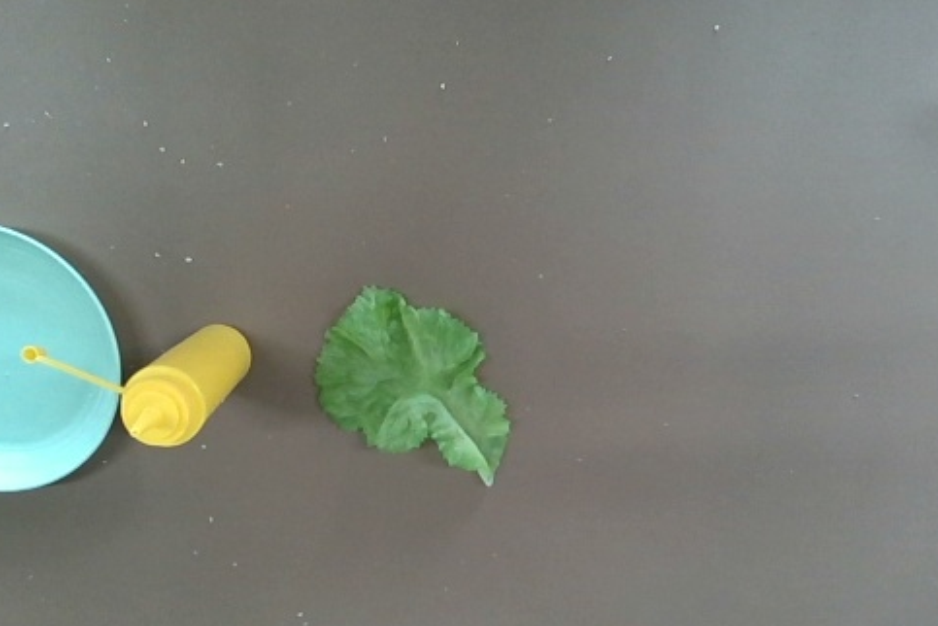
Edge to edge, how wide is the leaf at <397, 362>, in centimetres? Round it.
About 14 cm.
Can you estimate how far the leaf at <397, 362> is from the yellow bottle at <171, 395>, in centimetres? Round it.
Roughly 19 cm in a straight line.
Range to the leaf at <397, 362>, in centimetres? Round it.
Somewhere near 55 cm.
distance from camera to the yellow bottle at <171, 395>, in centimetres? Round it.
Somewhere near 41 cm.
